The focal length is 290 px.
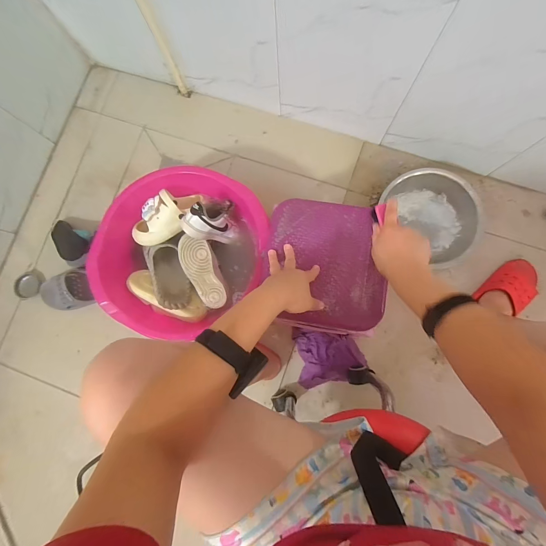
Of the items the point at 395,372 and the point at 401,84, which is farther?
the point at 395,372

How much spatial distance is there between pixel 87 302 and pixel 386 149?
0.949m

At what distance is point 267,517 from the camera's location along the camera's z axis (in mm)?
338

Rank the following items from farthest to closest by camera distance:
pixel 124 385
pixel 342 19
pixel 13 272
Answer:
pixel 13 272, pixel 342 19, pixel 124 385

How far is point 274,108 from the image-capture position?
2.713 ft

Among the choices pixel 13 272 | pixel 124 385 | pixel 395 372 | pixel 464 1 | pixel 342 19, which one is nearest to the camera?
pixel 124 385

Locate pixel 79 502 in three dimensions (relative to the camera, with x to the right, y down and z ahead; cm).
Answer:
(-15.7, 18.7, 23.3)

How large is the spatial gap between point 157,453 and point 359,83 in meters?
0.777

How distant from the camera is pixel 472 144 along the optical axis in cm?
68.5

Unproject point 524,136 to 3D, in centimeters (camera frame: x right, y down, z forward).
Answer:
(54.0, -29.2, 61.5)

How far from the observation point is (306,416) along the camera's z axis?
29.17 inches

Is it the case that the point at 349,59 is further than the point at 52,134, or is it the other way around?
the point at 52,134

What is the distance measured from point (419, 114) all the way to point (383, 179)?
18.0cm

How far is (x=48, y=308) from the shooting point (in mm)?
834

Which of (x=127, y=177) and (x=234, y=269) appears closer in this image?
(x=234, y=269)

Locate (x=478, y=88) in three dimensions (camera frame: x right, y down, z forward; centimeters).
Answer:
(39.0, -35.0, 54.3)

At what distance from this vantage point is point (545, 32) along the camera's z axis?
0.420m

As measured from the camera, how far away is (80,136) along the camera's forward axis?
895 mm

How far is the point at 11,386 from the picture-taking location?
0.799 m

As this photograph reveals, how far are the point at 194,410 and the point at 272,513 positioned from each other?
0.167 metres

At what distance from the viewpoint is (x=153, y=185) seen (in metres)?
0.689

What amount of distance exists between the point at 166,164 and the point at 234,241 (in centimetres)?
36.7

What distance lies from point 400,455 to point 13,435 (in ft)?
3.192
